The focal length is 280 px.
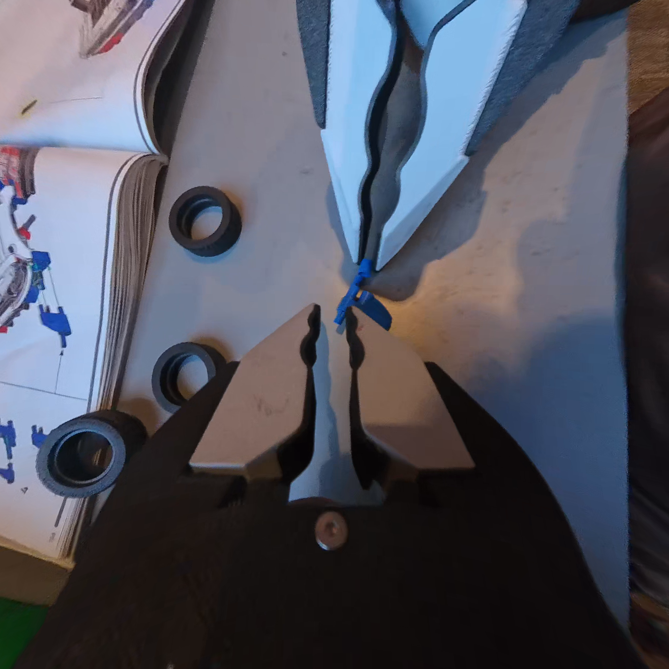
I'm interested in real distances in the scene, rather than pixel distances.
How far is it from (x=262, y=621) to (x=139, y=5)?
0.354m

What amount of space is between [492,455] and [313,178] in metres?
0.183

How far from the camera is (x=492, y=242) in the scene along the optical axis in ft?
0.534

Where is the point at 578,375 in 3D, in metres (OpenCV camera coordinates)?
(0.129, 0.021, 0.148)

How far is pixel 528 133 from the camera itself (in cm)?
16.7

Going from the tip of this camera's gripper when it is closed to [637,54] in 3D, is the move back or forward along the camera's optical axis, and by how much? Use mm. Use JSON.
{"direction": "forward", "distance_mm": 675}

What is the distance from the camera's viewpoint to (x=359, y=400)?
8.1 centimetres

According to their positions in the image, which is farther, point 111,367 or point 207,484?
point 111,367

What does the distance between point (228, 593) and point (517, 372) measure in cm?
16.1

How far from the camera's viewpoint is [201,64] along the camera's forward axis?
20.7 cm

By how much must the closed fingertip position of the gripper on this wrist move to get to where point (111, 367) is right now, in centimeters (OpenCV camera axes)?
(-14.1, 3.6, 2.6)

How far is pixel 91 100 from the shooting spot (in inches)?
7.17

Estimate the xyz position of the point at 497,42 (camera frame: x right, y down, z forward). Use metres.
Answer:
(0.053, -0.095, 0.091)

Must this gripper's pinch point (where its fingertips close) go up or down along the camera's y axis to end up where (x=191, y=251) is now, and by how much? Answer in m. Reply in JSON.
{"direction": "up", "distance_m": 0.038}

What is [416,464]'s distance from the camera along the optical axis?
0.211ft

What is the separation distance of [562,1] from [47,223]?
0.868 feet

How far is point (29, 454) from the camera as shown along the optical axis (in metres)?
0.176

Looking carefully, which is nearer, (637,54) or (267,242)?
(267,242)

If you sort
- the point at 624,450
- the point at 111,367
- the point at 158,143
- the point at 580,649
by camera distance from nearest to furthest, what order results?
the point at 580,649, the point at 624,450, the point at 111,367, the point at 158,143

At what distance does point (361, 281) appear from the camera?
6.72 inches

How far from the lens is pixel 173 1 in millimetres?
191

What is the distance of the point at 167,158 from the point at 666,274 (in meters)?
0.297

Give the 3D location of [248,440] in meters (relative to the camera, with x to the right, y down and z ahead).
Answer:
(-0.021, 0.026, 0.069)

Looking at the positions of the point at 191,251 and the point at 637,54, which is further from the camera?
the point at 637,54

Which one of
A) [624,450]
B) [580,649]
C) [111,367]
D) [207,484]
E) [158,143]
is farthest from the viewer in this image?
[158,143]

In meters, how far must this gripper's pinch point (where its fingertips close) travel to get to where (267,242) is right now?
0.070

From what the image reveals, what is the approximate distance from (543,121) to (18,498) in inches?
15.47
